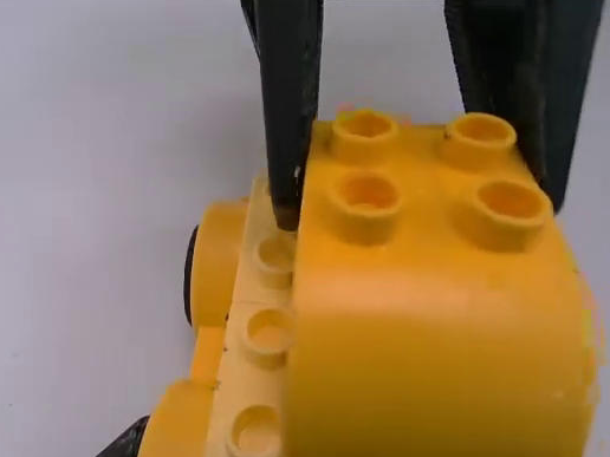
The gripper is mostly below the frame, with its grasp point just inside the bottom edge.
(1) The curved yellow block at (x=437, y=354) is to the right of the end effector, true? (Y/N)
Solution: Y.
